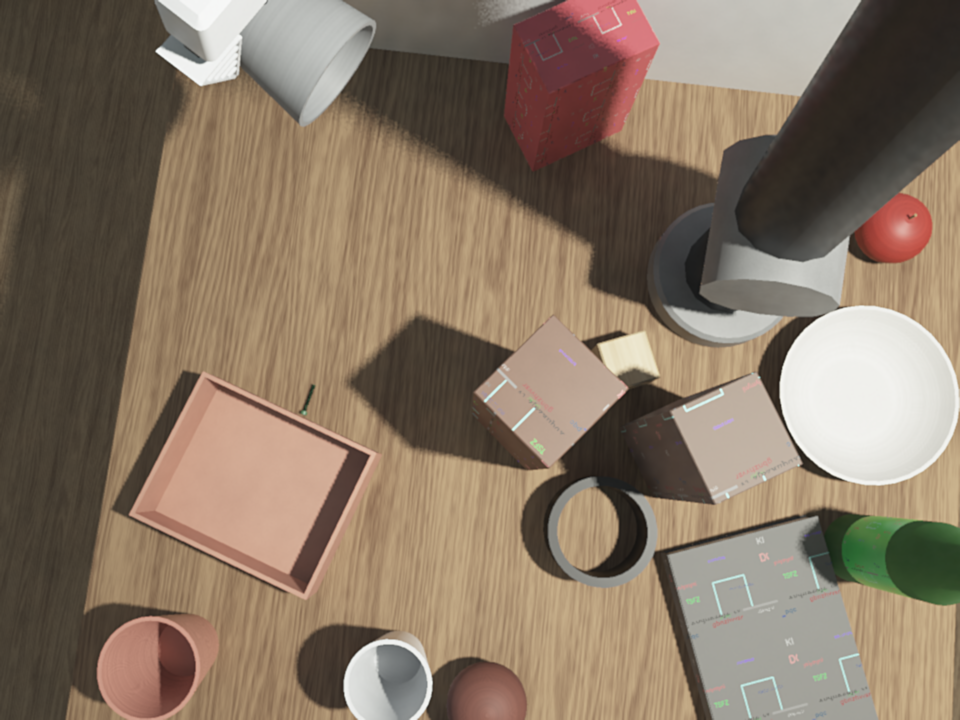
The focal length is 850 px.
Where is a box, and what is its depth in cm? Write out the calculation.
Location: (711, 443)
Opposite edges: (687, 396), (734, 495)
Size in pixels = √((734 − 687)² + (495 − 396)²) = 110 px
True size ≈ 7.3 cm
Depth = focal length × true size ÷ size in pixels = 850 × 7.3 ÷ 110 = 56.4 cm
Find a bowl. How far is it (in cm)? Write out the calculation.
Location: (869, 395)
Opposite edges: (870, 307), (870, 484)
Size in pixels = 484 − 307 = 177 px
True size ≈ 15.6 cm
Depth = focal length × true size ÷ size in pixels = 850 × 15.6 ÷ 177 = 74.9 cm
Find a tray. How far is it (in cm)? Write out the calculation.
Location: (256, 485)
Opposite edges: (220, 558), (290, 411)
Size in pixels = √((290 − 220)² + (558 − 411)²) = 163 px
True size ≈ 13.9 cm
Depth = focal length × true size ÷ size in pixels = 850 × 13.9 ÷ 163 = 72.5 cm
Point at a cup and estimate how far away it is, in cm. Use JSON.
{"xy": [389, 679], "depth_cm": 73.1}
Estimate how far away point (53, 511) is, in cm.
151.7
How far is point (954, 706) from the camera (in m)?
1.492
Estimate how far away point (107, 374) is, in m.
1.552
